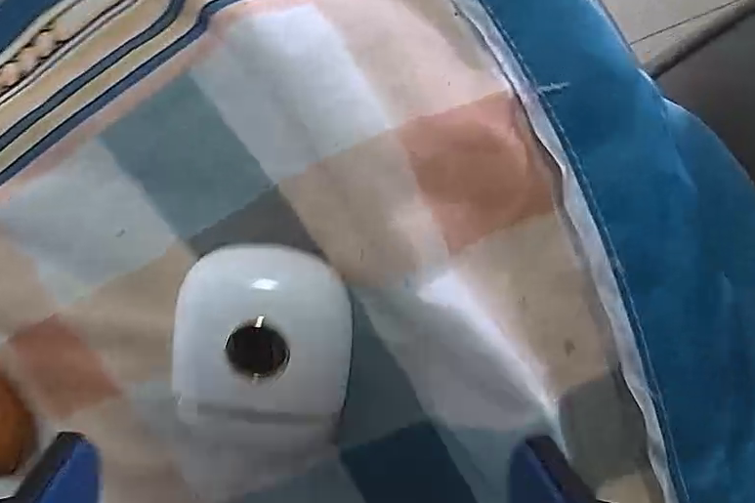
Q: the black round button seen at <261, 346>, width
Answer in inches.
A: ~0.6 in.
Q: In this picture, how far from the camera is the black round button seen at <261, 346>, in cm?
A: ~14.4 cm.
